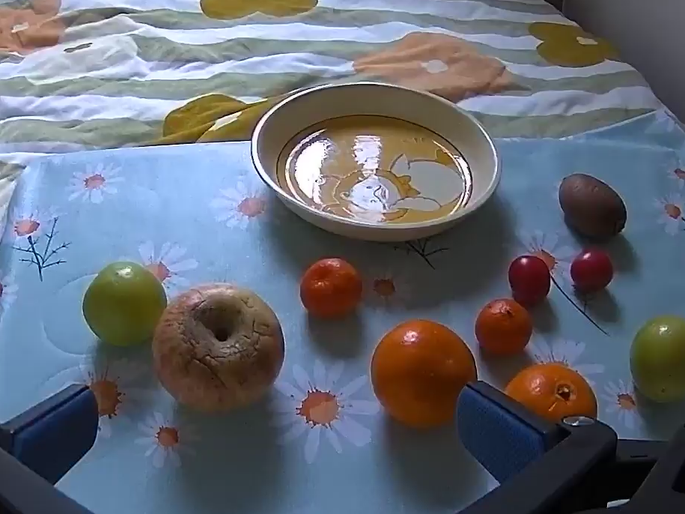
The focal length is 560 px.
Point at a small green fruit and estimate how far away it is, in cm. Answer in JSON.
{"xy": [125, 302], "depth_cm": 32.0}
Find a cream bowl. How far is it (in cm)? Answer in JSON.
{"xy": [329, 102], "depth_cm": 49.4}
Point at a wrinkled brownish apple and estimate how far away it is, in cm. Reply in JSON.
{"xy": [216, 339], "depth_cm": 28.6}
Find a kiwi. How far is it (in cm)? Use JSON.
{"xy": [594, 210], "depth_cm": 38.1}
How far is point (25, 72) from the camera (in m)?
1.006
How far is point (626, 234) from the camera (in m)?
0.398
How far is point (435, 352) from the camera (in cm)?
27.8
